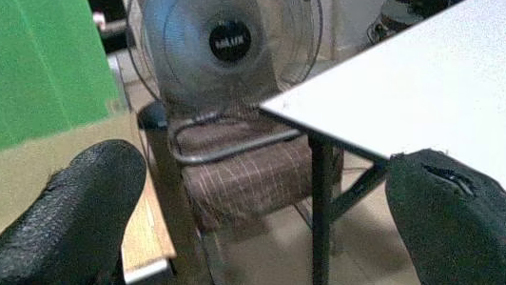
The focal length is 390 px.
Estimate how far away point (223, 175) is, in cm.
88.2
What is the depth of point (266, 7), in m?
0.849
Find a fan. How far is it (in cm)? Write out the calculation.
Position in the image: (224, 10)
Endpoints: (132, 28), (321, 11)
Size in pixels = sqrt((321 - 132)^2 + (28 - 11)^2) = 190 px
True size ≈ 42.4 cm
Distance from the camera = focal length * true size / size in pixels = 390 * 42.4 / 190 = 87.0 cm
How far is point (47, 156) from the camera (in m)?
0.541
